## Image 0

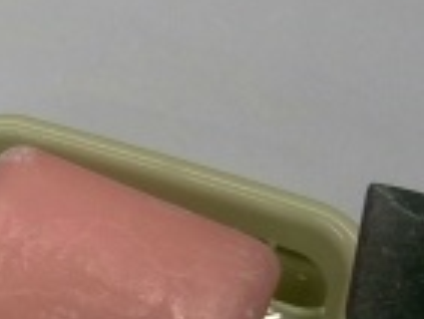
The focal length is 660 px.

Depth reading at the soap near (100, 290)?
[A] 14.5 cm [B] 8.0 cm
A

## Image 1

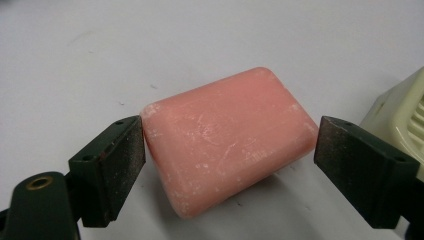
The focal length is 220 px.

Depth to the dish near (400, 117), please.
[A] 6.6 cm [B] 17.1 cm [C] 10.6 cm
C

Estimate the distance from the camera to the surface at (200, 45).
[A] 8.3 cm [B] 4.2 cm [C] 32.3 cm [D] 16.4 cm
D

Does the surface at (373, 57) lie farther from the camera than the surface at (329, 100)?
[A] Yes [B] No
A

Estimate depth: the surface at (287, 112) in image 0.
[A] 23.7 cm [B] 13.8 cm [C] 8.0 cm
A

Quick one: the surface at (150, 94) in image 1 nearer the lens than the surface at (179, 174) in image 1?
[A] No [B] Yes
A

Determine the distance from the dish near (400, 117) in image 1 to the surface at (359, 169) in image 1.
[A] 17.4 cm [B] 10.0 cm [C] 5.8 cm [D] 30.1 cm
C

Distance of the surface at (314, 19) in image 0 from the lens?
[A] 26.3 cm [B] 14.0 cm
A

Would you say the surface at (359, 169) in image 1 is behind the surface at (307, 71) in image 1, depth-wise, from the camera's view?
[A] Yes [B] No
B

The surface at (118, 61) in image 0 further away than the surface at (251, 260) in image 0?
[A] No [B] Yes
B

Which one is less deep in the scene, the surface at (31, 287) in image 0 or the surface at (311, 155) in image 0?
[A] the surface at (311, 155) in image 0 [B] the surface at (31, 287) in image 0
B

